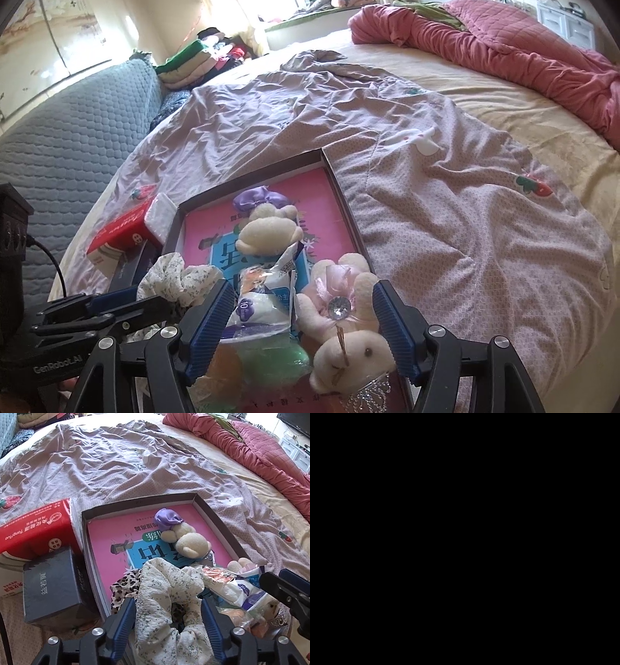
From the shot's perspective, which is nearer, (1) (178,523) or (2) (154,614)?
(2) (154,614)

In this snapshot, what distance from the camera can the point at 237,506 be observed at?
1.021 ft

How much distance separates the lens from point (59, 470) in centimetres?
35.9

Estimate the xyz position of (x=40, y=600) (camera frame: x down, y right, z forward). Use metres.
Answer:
(0.056, -0.118, 0.120)

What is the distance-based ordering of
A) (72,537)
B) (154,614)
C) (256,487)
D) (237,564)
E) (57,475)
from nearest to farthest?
(154,614)
(72,537)
(237,564)
(57,475)
(256,487)

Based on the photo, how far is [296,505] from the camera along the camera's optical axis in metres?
0.490

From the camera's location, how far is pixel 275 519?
0.357 meters

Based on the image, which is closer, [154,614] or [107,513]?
[154,614]

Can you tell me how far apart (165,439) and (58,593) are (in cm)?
65.1

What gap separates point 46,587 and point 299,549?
53.3 centimetres

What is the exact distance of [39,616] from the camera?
110 mm

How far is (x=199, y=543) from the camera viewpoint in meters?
0.213

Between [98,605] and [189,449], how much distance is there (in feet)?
2.115

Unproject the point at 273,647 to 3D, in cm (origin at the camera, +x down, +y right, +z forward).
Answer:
(5.5, 6.2, 5.0)

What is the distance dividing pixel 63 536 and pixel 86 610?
0.275ft

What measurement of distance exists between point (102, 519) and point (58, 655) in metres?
0.222

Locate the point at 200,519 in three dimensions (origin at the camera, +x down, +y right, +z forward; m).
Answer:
(-0.039, 0.088, 0.298)

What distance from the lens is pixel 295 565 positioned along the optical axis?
0.264 m

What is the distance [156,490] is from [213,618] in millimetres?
303

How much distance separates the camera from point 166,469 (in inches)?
14.52

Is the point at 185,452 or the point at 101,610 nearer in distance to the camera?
the point at 101,610

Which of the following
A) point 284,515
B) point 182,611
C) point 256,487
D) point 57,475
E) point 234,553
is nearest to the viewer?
point 182,611

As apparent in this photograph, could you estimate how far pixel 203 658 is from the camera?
0.096m
